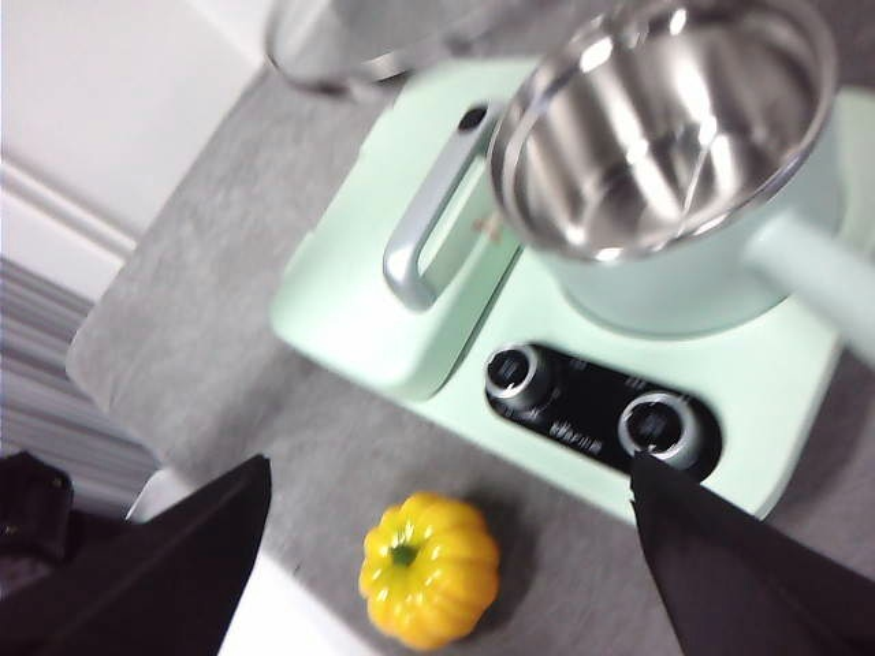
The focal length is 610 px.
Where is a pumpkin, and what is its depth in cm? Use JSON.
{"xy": [427, 570], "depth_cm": 33.7}
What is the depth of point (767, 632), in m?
0.077
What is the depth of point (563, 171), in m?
0.328
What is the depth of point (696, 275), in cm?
26.4
